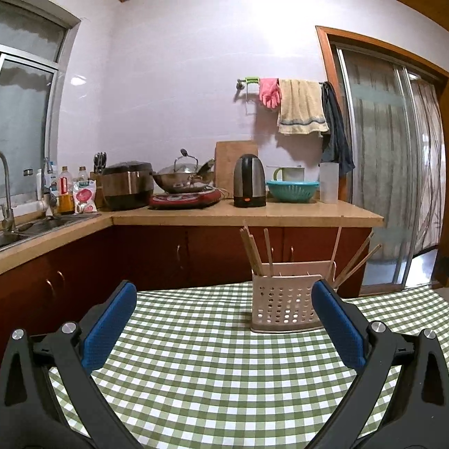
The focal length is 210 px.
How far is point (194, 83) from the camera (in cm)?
118.8
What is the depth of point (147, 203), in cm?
105.8
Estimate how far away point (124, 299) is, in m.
0.096
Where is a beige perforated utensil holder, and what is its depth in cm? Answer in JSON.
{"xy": [281, 299], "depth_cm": 39.6}
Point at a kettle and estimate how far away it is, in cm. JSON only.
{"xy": [248, 190], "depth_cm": 88.2}
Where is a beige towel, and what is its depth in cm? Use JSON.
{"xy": [302, 116], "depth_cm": 105.1}
